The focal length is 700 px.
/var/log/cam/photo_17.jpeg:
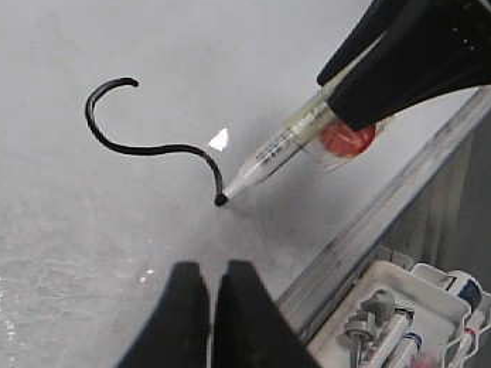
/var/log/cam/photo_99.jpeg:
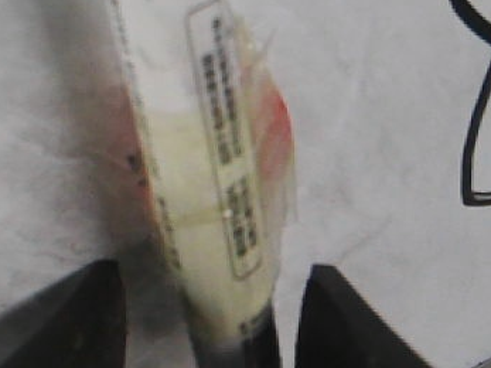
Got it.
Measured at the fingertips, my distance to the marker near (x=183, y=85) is 0.05 m.
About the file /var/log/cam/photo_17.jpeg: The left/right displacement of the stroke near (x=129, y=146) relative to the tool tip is 0.04 m left.
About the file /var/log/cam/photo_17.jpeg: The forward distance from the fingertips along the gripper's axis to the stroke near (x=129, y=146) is 0.21 m.
